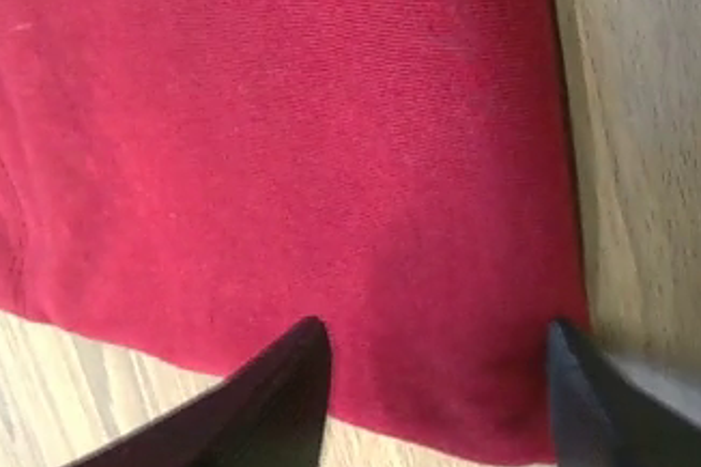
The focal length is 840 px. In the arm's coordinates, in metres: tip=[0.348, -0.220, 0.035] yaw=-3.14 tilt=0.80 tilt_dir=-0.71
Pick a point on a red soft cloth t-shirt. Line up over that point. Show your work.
Red soft cloth t-shirt: at (166, 31)
Where the gripper would land: (455, 322)
Gap right in the image: about -0.073 m
Gap up in the image: about 0.046 m
Image right, in the arm's axes = (cos(yaw), sin(yaw)) = (cos(-3.14), sin(-3.14)) = (-1.000, -0.002)
Image up, in the arm's axes = (-sin(yaw), cos(yaw)) = (0.002, -1.000)
Move = gap right * image right + gap up * image up = -0.073 * (-1.000, -0.002) + 0.046 * (0.002, -1.000) = (0.073, -0.046) m
Target = tip + move = (0.348, -0.220) + (0.073, -0.046) = (0.421, -0.266) m
Distance to move = sqrt(0.073^2 + (-0.046)^2) = 0.086 m
Lined up before the move (within 0.02 m)? 0.086 >= 0.02, so no
